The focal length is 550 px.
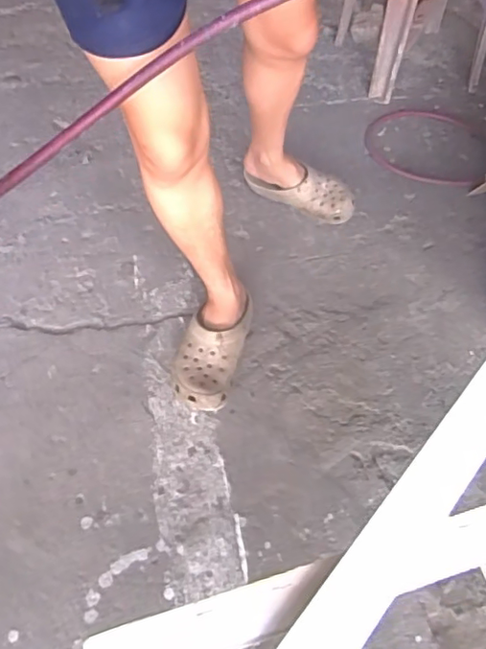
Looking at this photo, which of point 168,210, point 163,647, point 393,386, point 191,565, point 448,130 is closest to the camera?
point 163,647

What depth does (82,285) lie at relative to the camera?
1094 mm

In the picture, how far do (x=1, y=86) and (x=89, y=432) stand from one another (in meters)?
0.982

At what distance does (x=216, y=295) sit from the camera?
0.959m

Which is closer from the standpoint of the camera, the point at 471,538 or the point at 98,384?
the point at 471,538

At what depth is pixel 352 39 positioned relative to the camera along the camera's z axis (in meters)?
1.492

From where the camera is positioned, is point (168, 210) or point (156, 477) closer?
point (168, 210)

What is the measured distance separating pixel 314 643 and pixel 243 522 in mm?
488

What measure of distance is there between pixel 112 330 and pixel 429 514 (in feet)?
2.425

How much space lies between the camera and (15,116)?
4.423 ft

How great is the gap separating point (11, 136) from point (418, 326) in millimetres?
1023

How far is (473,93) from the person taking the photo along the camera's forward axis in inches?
55.43

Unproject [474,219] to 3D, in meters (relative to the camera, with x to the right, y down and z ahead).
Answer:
(0.511, -0.238, 1.157)

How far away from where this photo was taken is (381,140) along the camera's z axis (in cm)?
130.5

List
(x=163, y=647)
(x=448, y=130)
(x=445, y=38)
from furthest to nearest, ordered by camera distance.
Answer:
(x=445, y=38) → (x=448, y=130) → (x=163, y=647)

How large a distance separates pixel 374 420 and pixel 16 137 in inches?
40.78

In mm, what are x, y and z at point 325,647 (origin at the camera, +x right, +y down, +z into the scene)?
(58, 214, 392)

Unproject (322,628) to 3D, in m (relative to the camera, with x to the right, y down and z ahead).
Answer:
(0.057, 0.204, 0.397)

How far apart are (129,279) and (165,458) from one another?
1.199 feet

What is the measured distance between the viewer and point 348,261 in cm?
111.8

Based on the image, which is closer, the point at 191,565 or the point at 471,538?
the point at 471,538

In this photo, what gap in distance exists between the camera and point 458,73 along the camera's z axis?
1449 millimetres

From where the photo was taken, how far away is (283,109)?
91.0cm
